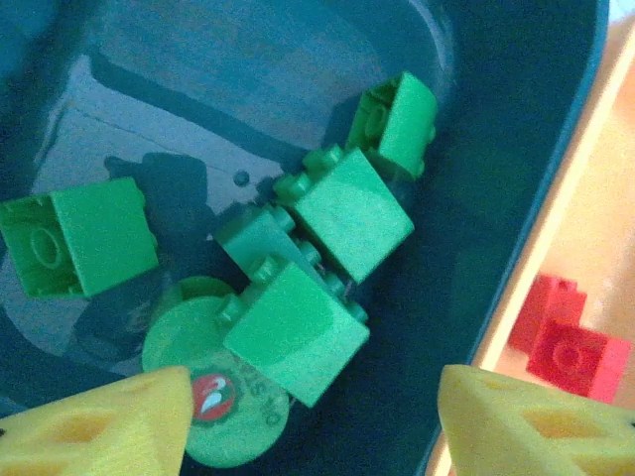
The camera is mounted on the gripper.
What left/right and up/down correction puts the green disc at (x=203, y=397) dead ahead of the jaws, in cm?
3.6 left / 3.0 down
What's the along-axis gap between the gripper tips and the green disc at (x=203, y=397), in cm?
2.4
